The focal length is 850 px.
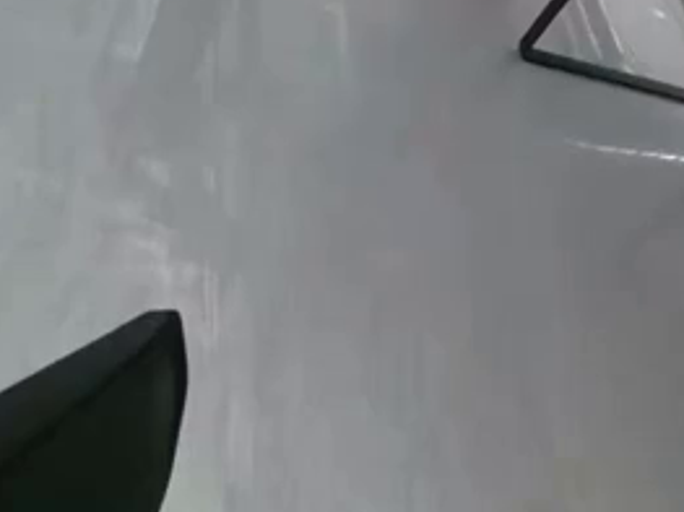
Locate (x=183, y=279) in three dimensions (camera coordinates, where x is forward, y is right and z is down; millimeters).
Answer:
(313, -57, 8)

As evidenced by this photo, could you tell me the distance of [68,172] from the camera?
0.319 m

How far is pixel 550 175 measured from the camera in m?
0.422

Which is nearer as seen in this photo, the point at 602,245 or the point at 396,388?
the point at 396,388

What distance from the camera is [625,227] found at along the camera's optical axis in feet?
1.386

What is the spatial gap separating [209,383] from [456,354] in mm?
102

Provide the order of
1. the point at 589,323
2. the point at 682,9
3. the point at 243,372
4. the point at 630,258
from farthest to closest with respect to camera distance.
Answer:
the point at 682,9 → the point at 630,258 → the point at 589,323 → the point at 243,372

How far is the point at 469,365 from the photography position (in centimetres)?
33.9

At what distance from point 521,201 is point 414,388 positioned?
0.409 ft

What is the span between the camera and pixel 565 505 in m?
0.321

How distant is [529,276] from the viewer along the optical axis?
379 millimetres

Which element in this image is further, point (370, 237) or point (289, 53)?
point (289, 53)

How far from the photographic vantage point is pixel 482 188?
0.398m

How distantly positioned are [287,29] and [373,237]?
0.395 ft

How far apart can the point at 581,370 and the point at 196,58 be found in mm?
216

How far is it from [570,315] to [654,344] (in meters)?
0.045

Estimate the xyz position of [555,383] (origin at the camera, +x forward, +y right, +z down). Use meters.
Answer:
(0.350, 0.089, 0.053)

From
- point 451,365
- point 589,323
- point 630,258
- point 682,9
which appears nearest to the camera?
point 451,365

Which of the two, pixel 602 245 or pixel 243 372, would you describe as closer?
pixel 243 372

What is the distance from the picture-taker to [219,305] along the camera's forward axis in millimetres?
312

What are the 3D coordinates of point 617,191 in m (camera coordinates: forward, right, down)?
(0.436, 0.145, -0.034)

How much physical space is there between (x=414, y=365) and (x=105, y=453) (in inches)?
9.88

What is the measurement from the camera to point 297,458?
292 mm
